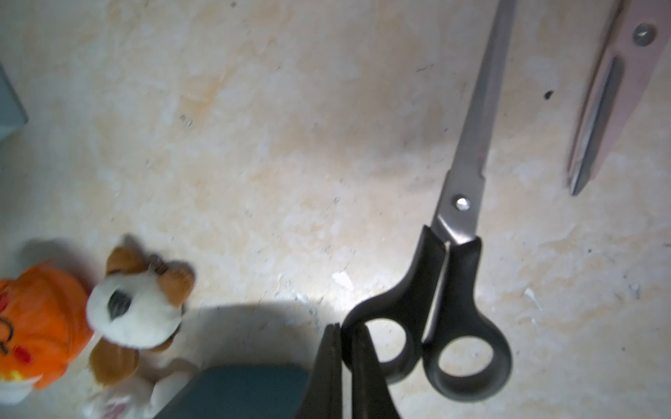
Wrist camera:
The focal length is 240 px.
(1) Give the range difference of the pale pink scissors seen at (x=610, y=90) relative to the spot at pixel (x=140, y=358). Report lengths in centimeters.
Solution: -10.0 centimeters
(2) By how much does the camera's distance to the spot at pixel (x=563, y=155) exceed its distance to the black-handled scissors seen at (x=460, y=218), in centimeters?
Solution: 7.0 centimeters
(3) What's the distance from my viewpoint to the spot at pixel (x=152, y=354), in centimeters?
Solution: 24.0 centimeters
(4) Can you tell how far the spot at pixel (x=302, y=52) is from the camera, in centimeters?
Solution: 16.9 centimeters
